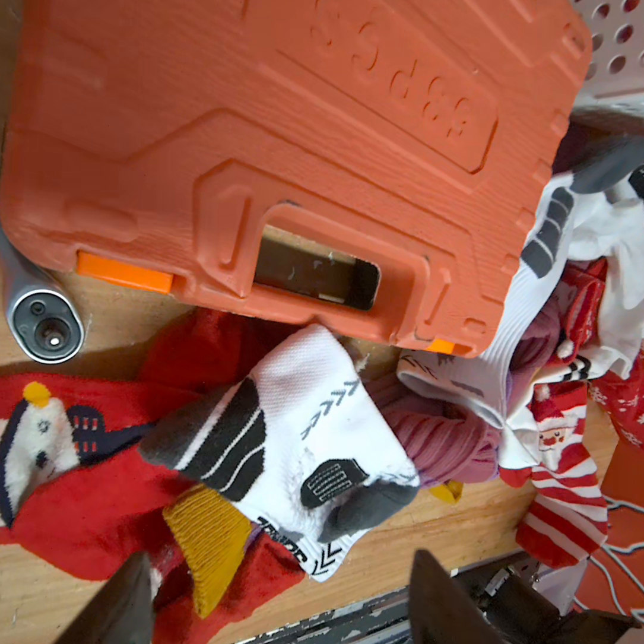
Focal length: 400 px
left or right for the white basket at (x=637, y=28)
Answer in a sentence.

From the hand's current position, the white basket at (x=637, y=28) is to the right.

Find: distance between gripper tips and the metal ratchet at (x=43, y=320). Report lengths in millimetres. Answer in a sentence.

The metal ratchet at (x=43, y=320) is located 136 millimetres from the end effector's fingertips.

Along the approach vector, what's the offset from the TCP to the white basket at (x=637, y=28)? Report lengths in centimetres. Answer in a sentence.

The approach-axis offset between the TCP and the white basket at (x=637, y=28) is 22.1 centimetres.

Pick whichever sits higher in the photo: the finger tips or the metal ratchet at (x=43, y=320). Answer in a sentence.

In the photo, the metal ratchet at (x=43, y=320) appears higher than the finger tips.

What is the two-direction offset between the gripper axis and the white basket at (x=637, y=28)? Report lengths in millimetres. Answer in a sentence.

The sideways and vertical offset from the gripper's axis to the white basket at (x=637, y=28) is 208 millimetres right and 137 millimetres up.

